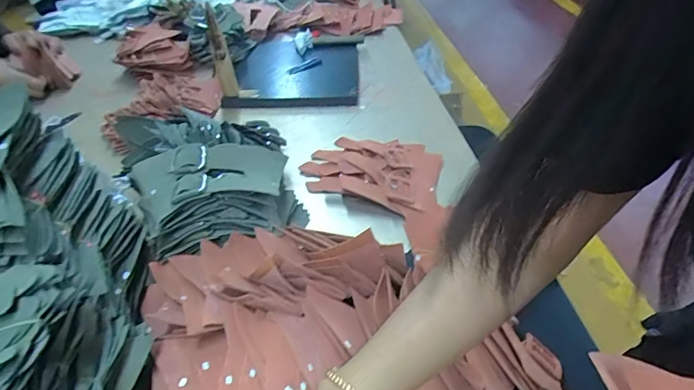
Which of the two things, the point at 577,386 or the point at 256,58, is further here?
the point at 256,58

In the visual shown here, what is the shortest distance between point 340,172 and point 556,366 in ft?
1.49

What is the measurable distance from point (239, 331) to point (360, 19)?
1057mm

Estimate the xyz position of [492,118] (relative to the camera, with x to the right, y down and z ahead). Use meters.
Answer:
(0.708, -0.375, 2.174)

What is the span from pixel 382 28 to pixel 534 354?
103.7cm

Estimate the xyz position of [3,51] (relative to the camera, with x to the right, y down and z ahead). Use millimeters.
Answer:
(-817, -342, 1060)

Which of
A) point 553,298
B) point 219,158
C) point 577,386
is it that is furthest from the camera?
point 219,158

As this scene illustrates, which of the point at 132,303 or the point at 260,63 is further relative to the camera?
the point at 260,63

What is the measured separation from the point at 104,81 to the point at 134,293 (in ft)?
2.37

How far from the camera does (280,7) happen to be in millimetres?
1373

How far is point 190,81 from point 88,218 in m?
0.65

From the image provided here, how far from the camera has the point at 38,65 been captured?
1007 mm

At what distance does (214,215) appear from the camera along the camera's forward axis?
56.7 centimetres

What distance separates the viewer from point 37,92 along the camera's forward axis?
1.04 m

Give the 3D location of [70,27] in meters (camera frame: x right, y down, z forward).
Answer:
(-0.824, -0.500, 1.332)

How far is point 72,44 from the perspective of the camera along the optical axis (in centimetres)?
118.9

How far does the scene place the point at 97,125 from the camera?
953 millimetres

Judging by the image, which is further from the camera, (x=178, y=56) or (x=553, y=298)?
(x=178, y=56)

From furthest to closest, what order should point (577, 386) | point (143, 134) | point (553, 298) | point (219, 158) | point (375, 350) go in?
1. point (143, 134)
2. point (219, 158)
3. point (553, 298)
4. point (577, 386)
5. point (375, 350)

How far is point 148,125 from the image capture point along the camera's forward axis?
0.74 m

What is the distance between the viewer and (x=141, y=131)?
0.76 meters

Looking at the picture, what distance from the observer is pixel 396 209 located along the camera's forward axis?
725 mm

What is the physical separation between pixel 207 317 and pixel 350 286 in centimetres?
16.0
